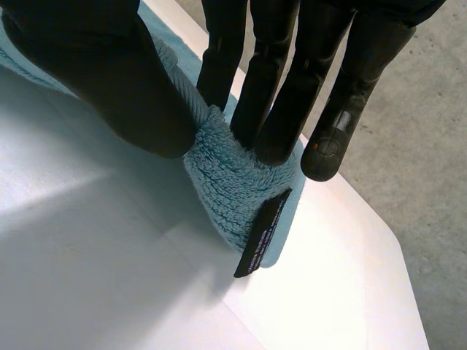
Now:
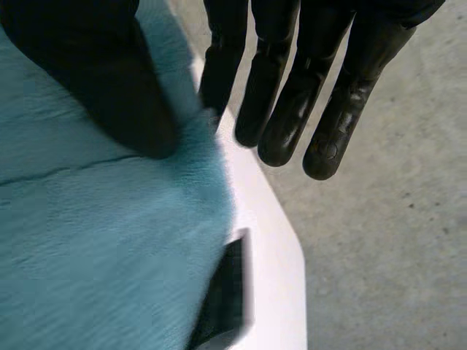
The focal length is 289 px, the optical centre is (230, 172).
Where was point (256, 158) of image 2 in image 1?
hidden
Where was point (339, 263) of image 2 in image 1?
[434, 242]
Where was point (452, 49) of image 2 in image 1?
out of view
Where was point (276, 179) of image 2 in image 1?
[357, 181]
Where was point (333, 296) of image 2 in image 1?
[438, 273]
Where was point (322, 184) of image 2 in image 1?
[397, 176]
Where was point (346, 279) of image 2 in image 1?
[446, 255]
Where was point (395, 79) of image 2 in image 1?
[437, 78]
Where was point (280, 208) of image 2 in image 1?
[366, 203]
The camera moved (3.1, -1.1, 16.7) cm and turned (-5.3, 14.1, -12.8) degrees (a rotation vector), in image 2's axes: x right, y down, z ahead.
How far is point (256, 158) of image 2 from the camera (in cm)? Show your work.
Same point in image 1: hidden, so can't triangulate
Estimated depth ≈ 55.4 cm
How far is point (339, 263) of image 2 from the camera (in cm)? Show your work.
Same point in image 1: (434, 242)
Lens distortion: small
Corrected for the turn = (434, 242) rotated by (5.3, -14.1, 12.8) degrees = (325, 238)
Shift in y = 238 − 263 = -25 px
Pixels from centre = 238 − 172 = 66 px
Depth = (focal length × move down − pixels from centre × move ahead) / shift = (289 × (-1.1) − 66 × 16.7) / (-25) = (-317.9 − 1102.2) / (-25) = -1420.1 / (-25) = 56.8 cm
